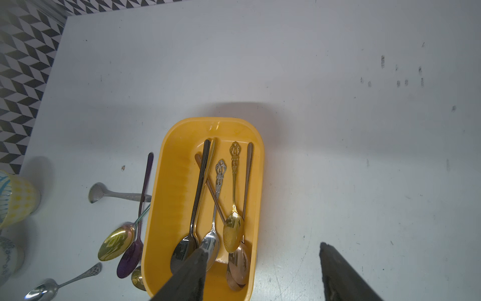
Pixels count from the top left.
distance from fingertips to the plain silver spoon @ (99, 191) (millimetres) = 405
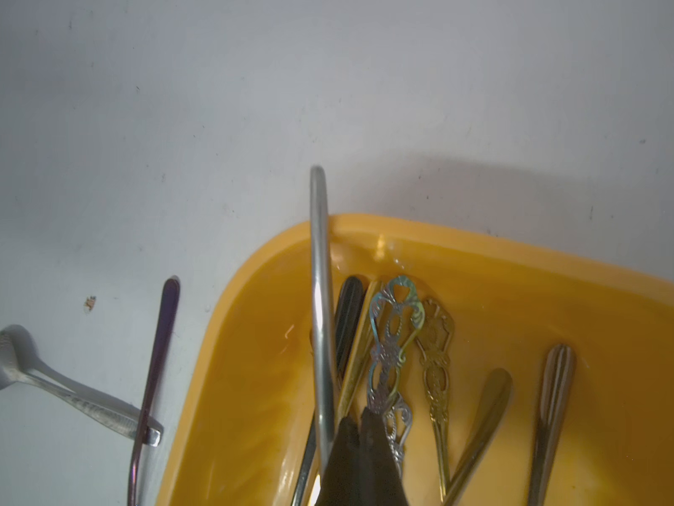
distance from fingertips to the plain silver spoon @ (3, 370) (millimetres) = 265
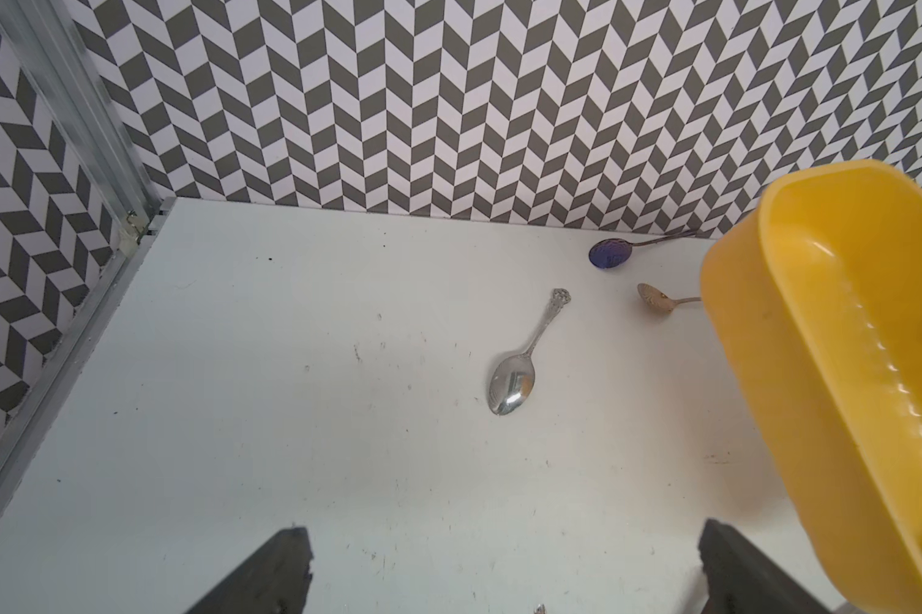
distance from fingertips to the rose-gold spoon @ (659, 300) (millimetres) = 420
